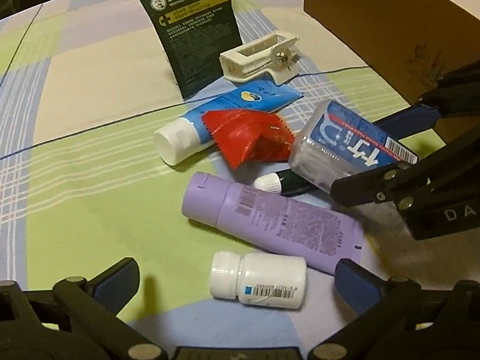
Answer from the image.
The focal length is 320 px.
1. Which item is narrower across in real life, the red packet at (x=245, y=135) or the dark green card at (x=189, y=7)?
The red packet.
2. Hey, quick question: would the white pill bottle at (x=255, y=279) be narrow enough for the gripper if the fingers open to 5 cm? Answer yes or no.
Yes.
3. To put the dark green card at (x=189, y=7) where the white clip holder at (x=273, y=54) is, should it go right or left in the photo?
Right.
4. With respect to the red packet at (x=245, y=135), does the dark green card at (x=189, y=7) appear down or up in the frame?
Up.
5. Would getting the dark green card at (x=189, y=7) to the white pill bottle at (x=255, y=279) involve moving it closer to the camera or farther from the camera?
Closer.
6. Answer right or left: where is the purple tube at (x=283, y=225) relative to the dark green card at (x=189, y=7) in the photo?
Right.
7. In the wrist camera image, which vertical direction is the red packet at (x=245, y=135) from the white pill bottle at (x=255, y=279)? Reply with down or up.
Up.
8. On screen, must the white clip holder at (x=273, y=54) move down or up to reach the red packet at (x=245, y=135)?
Down.
